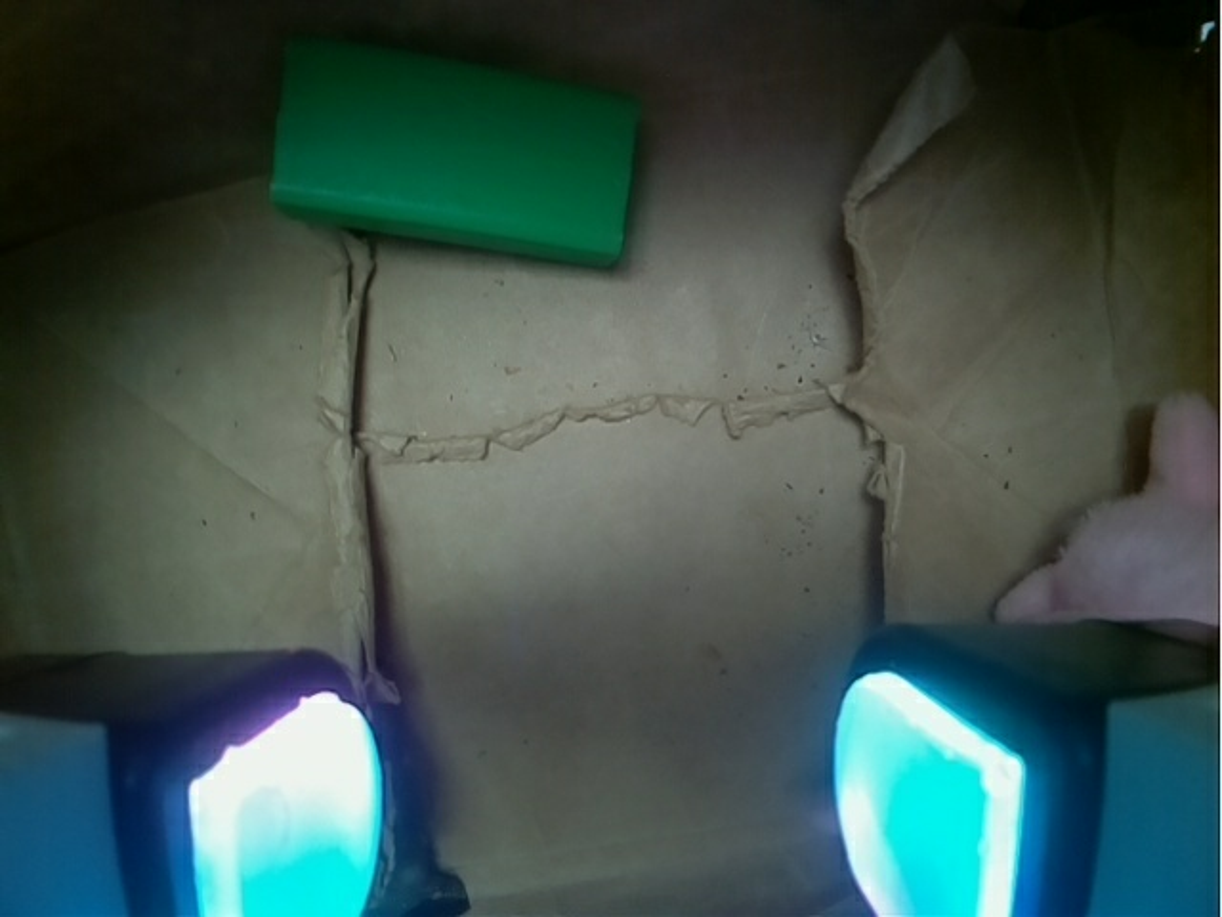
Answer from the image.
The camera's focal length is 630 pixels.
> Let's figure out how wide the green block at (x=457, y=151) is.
~1.3 inches.
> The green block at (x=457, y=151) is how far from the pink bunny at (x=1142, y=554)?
~5.7 inches.
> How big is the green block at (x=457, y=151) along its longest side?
~2.6 inches.
